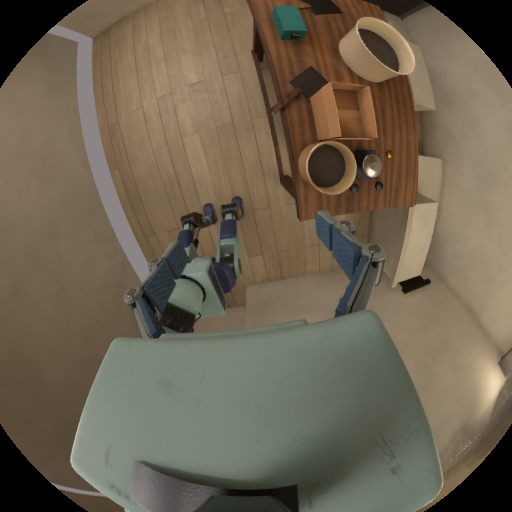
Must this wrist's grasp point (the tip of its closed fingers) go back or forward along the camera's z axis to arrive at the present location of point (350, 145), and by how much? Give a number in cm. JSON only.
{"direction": "forward", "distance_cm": 41.7}

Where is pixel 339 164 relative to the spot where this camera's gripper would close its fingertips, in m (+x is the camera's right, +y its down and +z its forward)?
(0.317, -0.323, 0.409)

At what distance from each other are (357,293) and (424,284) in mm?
2052

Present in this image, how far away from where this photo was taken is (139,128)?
107.7 cm

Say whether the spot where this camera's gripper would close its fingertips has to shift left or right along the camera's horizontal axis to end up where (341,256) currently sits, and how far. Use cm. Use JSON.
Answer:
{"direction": "right", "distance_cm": 6.7}

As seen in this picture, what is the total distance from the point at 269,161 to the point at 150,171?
3.329ft

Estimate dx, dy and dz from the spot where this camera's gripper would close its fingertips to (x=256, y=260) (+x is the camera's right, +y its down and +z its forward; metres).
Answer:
(0.012, 0.060, 1.623)

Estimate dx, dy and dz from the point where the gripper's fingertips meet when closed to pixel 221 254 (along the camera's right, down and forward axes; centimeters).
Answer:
(-15.7, 0.9, 70.3)

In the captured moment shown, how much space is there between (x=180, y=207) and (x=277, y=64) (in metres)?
1.334

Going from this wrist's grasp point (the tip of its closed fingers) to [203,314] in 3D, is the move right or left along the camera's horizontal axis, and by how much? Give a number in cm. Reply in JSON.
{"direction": "left", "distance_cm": 20.1}

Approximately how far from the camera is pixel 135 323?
1.638 meters

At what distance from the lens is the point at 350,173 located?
554 mm

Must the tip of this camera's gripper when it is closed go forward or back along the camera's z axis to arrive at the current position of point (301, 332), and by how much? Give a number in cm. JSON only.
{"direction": "back", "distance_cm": 12.6}

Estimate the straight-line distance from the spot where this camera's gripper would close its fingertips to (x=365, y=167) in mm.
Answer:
689

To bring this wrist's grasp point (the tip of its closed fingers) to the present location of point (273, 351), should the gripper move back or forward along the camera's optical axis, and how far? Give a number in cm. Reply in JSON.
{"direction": "back", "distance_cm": 12.9}

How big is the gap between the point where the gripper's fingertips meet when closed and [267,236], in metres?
1.504

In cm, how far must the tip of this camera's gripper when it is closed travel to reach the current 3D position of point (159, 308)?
9.8

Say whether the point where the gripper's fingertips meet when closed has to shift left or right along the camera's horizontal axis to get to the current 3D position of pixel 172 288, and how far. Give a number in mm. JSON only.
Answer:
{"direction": "left", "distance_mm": 62}

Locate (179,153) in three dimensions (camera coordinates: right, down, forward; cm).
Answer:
(-61.7, -82.7, 124.2)

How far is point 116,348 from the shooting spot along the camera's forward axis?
0.046 m
